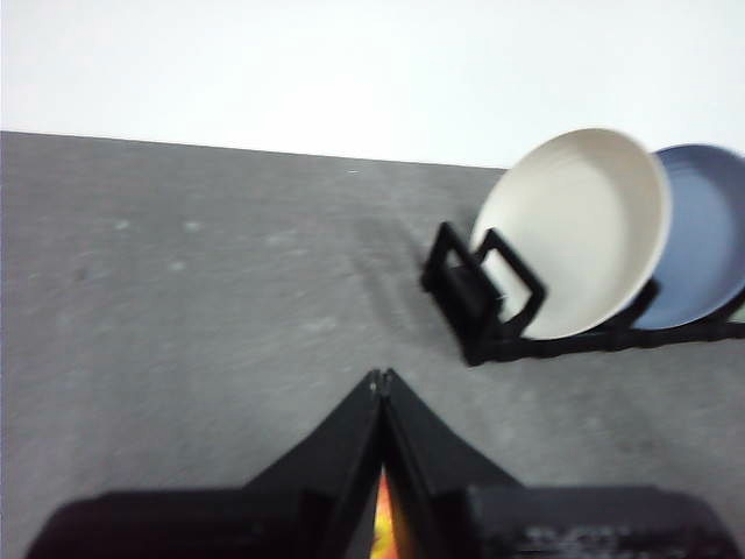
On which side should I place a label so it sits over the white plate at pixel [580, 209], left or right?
Right

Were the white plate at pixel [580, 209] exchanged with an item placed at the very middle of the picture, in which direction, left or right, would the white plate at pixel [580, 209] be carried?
Left

